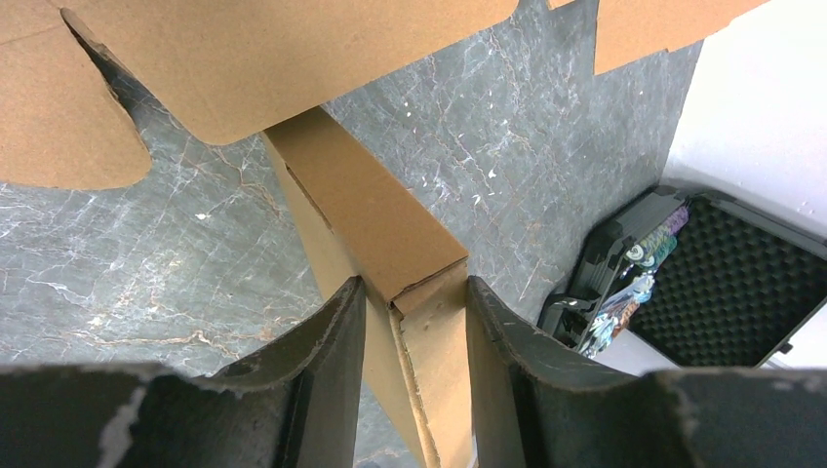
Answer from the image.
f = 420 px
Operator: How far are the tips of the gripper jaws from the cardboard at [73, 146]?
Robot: Distance is 12.4cm.
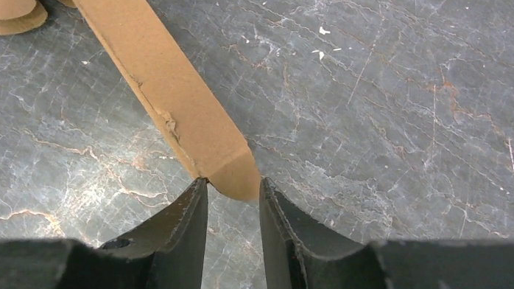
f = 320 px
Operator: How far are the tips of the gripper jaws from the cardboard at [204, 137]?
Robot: Distance is 2.5cm.
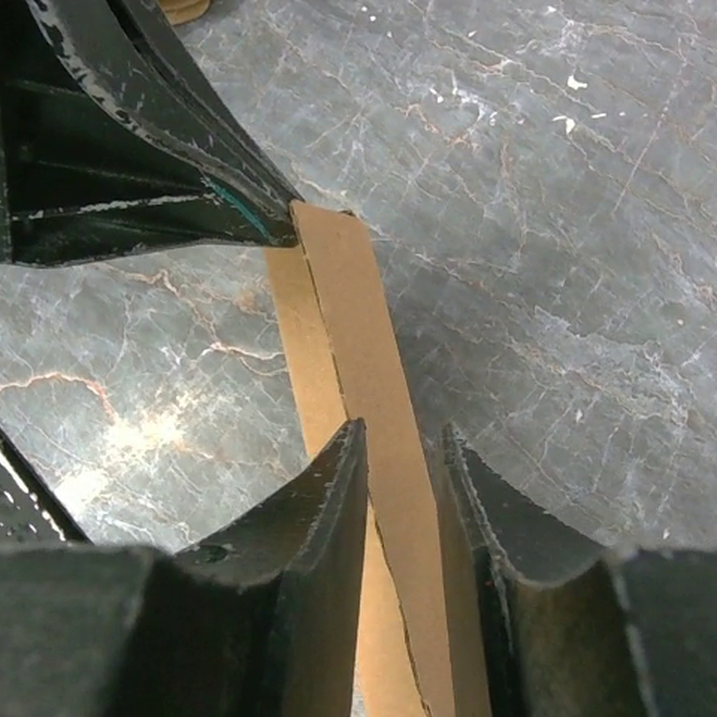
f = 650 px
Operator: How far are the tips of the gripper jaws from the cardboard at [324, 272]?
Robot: Distance is 6.7cm.
